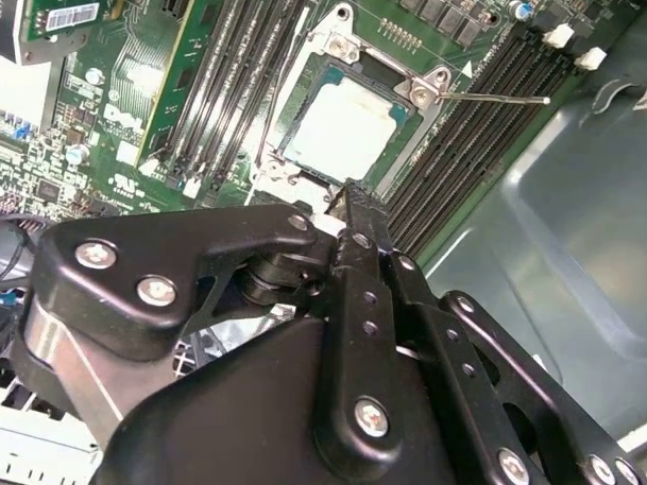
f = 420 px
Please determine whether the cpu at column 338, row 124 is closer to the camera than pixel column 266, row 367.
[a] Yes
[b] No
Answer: [b] No
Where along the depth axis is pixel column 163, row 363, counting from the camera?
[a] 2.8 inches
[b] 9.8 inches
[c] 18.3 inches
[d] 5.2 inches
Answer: [a] 2.8 inches
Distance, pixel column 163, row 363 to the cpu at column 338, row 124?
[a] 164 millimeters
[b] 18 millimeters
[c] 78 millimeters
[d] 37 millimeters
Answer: [a] 164 millimeters
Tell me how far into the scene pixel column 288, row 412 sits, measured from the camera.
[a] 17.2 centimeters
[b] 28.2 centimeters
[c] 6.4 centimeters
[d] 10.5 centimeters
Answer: [c] 6.4 centimeters
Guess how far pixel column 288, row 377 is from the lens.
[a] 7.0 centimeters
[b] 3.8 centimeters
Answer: [a] 7.0 centimeters
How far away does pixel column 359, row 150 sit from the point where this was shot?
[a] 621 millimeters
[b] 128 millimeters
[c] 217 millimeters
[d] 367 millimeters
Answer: [c] 217 millimeters
